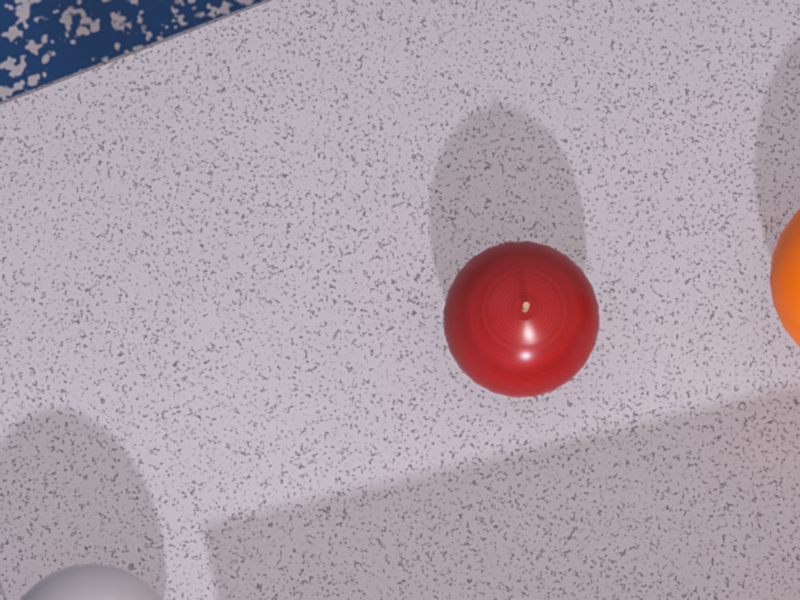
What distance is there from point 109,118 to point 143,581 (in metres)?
0.20

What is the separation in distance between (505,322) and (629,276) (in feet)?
0.27

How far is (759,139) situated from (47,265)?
0.30 metres

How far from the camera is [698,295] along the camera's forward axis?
36.14 inches

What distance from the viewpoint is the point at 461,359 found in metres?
0.88

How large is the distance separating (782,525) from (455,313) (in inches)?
6.30

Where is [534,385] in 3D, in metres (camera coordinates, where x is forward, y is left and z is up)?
(0.871, -0.052, -0.033)

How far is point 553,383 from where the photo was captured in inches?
34.41

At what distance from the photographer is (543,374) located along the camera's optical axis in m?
0.87

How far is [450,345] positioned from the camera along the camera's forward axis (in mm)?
881

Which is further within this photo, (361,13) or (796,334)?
(361,13)

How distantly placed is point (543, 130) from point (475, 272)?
0.284ft

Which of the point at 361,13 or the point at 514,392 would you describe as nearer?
the point at 514,392

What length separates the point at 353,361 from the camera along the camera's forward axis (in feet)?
3.00

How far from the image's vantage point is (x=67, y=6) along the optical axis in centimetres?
173.6

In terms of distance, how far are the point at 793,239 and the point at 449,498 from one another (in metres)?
0.17

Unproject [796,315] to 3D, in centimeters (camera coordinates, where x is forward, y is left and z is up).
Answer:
(86.7, -15.2, -0.6)

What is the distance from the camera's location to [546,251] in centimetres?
87.6

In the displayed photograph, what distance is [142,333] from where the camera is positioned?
916 millimetres

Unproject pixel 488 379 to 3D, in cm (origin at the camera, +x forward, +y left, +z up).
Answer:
(87.3, -3.4, -3.1)
